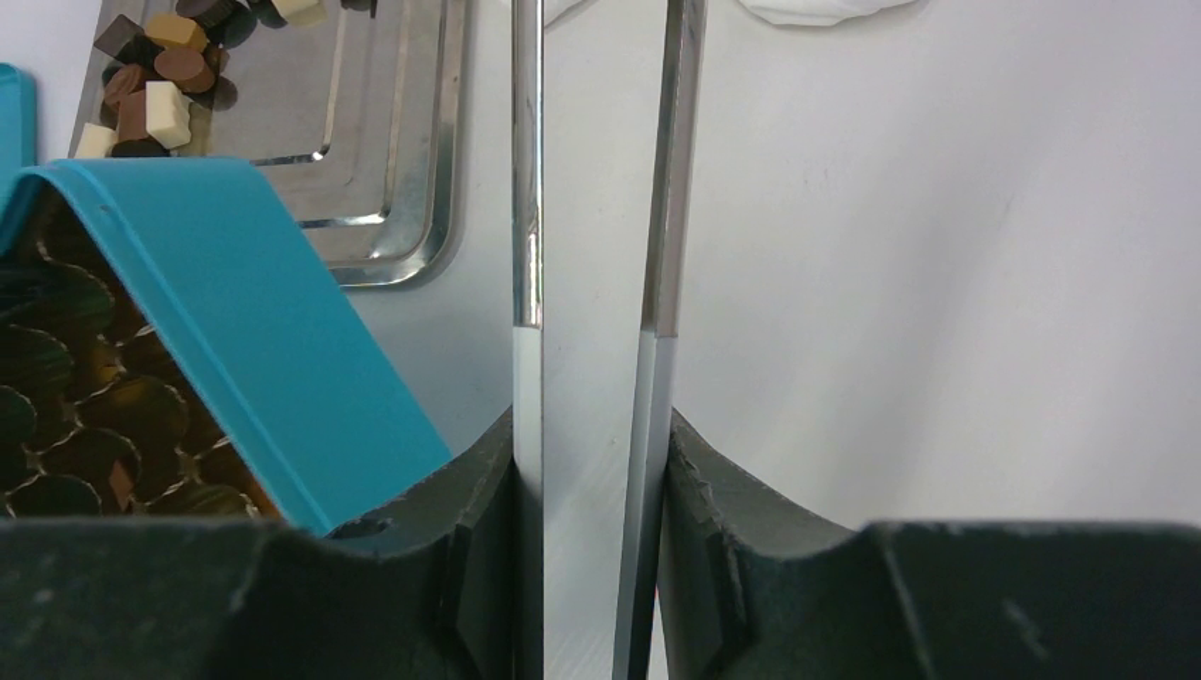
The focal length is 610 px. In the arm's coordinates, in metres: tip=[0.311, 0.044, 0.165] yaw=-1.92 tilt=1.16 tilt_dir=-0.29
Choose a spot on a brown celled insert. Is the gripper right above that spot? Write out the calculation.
Brown celled insert: at (114, 442)
Where the gripper would land: (590, 411)
Offset right in the image ~ -0.192 m
Offset up in the image ~ 0.000 m
Image right, in the arm's axes = (cos(yaw), sin(yaw)) = (cos(-1.92), sin(-1.92)) = (-0.342, -0.940)
Image up, in the arm's axes = (-sin(yaw), cos(yaw)) = (0.940, -0.342)
Move = offset right * image right + offset up * image up = -0.192 * (-0.342, -0.940) + 0.000 * (0.940, -0.342) = (0.066, 0.180) m
Goal = tip + move = (0.311, 0.044) + (0.066, 0.180) = (0.377, 0.224) m
Distance to move = sqrt(0.066**2 + 0.180**2) = 0.192 m
Lined up (within 0.02 m)? 0.192 >= 0.02, so no
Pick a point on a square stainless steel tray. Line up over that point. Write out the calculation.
Square stainless steel tray: at (332, 106)
Where the gripper would land: (590, 411)
Offset right in the image ~ -0.186 m
Offset up in the image ~ 0.215 m
Image right, in the arm's axes = (cos(yaw), sin(yaw)) = (cos(-1.92), sin(-1.92)) = (-0.342, -0.940)
Image up, in the arm's axes = (-sin(yaw), cos(yaw)) = (0.940, -0.342)
Move = offset right * image right + offset up * image up = -0.186 * (-0.342, -0.940) + 0.215 * (0.940, -0.342) = (0.266, 0.101) m
Goal = tip + move = (0.311, 0.044) + (0.266, 0.101) = (0.577, 0.145) m
Distance to move = sqrt(0.266**2 + 0.101**2) = 0.285 m
Lined up already (within 0.02 m)? 0.285 >= 0.02, so no
